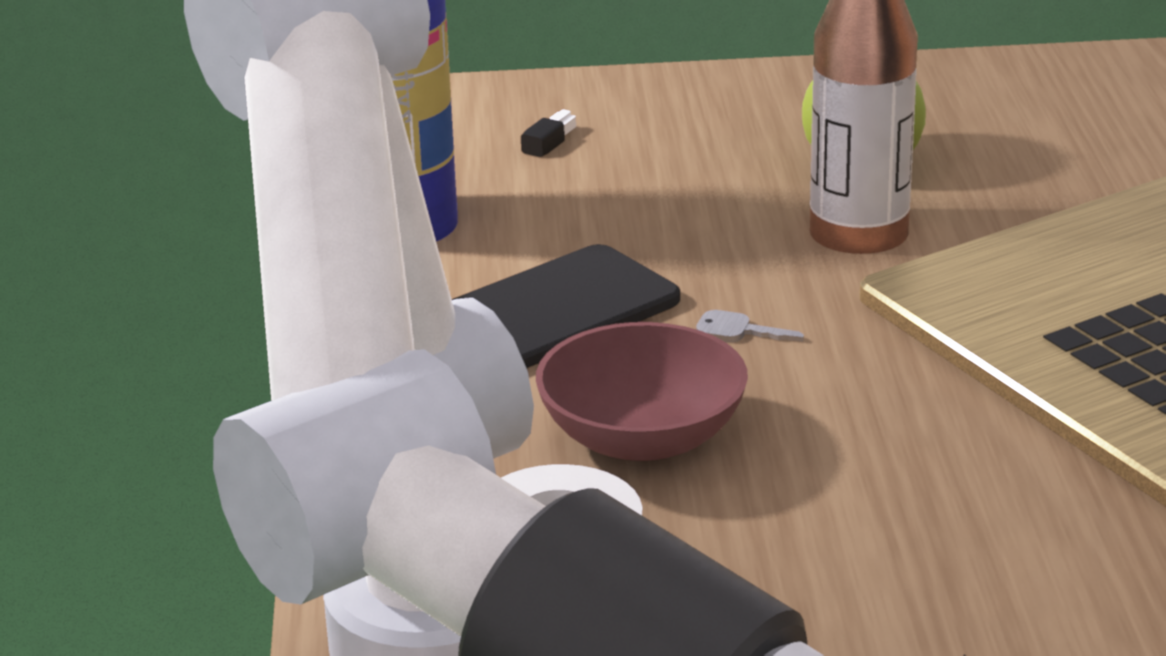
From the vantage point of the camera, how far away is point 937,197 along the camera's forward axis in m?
1.258

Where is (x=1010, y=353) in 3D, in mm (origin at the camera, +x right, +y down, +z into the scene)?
(195, 11, 1094)

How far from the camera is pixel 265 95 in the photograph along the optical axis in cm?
80.4

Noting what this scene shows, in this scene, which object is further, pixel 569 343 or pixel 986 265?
pixel 986 265

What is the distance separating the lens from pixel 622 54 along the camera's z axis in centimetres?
305.6

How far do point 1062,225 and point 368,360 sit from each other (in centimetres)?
56.1

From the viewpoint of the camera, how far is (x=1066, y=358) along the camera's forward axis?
1.088 m

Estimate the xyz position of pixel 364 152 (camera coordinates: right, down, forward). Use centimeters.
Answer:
(-7.2, -5.8, 78.8)

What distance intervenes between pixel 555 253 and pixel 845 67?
0.176 m

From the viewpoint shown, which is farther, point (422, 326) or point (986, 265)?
point (986, 265)

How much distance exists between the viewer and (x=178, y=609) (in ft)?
6.713

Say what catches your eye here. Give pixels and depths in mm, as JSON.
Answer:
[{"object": "bowl", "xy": [641, 388], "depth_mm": 1085}]

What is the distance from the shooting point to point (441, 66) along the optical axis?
1.191 metres

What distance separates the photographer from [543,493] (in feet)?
3.257

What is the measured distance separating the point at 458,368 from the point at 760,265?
1.216ft

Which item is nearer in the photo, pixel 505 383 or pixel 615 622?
pixel 615 622

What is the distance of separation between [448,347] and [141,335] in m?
1.650

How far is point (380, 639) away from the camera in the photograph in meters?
0.886
